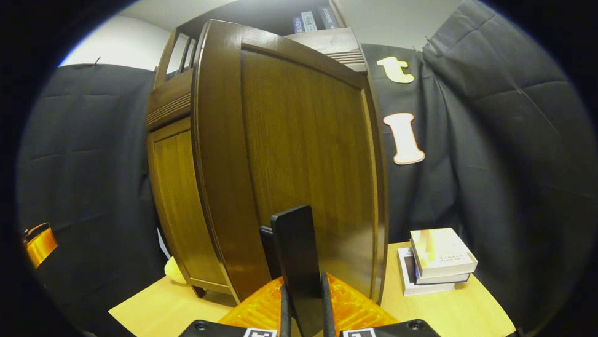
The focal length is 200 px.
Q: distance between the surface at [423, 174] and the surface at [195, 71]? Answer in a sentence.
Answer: The vector from the surface at [423, 174] to the surface at [195, 71] has a length of 1122 millimeters.
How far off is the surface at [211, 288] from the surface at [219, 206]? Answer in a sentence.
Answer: The surface at [219, 206] and the surface at [211, 288] are 495 millimeters apart.
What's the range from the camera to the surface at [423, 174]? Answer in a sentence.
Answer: From the viewpoint of this photo, the surface at [423, 174] is 933 millimeters away.
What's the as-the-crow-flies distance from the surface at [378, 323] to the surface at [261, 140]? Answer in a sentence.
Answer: The vector from the surface at [378, 323] to the surface at [261, 140] has a length of 156 millimeters.
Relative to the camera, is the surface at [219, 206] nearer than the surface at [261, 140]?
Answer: yes
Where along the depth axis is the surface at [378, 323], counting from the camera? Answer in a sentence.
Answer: The z-distance from the camera to the surface at [378, 323] is 57 millimeters.
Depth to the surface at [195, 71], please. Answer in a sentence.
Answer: The surface at [195, 71] lies at roughly 109 millimeters from the camera.
